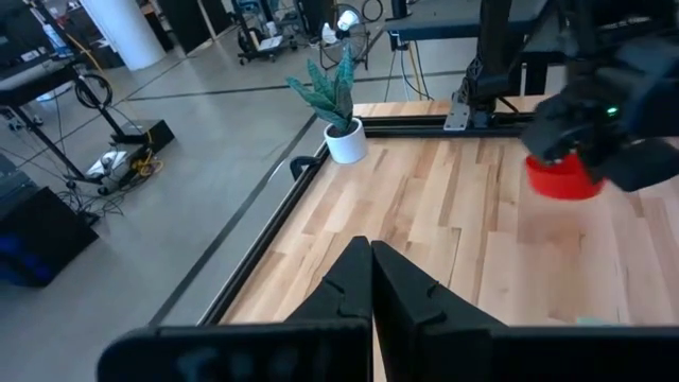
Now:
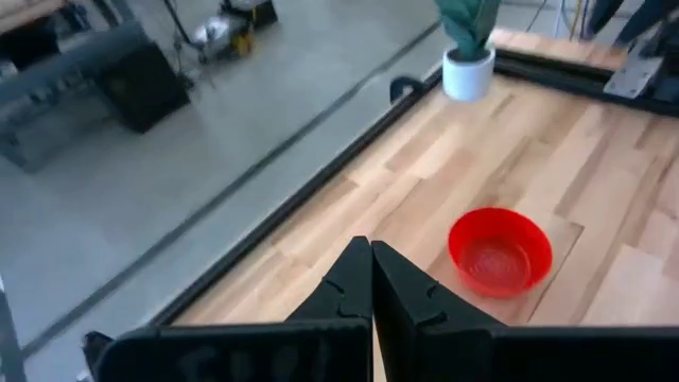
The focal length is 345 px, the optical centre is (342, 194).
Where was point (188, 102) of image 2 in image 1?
[96, 237]
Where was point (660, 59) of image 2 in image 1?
[467, 102]
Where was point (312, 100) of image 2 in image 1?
[227, 200]
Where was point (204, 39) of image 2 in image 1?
[100, 172]
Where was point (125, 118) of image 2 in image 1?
[20, 274]
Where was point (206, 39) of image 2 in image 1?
[103, 171]
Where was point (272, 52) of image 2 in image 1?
[175, 167]
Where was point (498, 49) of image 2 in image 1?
[364, 119]
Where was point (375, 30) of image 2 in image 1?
[268, 125]
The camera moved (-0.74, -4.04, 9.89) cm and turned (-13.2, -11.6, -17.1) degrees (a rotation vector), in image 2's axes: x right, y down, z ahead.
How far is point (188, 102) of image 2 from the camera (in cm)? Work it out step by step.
In image 1: (96, 237)
Lens distortion: small
Without the rotation = (96, 237) rotated by (13.2, 11.6, 17.1) degrees = (195, 100)
Parallax in x = 195 - 188 = 7 px, too small to triangulate
Estimated depth: about 268.4 cm
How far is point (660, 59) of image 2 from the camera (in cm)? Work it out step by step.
In image 1: (467, 102)
Lens distortion: small
Without the rotation = (467, 102) rotated by (13.2, 11.6, 17.1) degrees = (609, 57)
Parallax in x = 609 - 660 = -51 px
Pixels from centre = 609 - 342 = 267 px
Depth = (focal length * move right - pixels from centre * move ahead) / parallax = (345 * (-0.74) - 267 * 9.89) / (-51) = (-255.3 - 2640.63) / (-51) = -2895.93 / (-51) = 56.8 cm
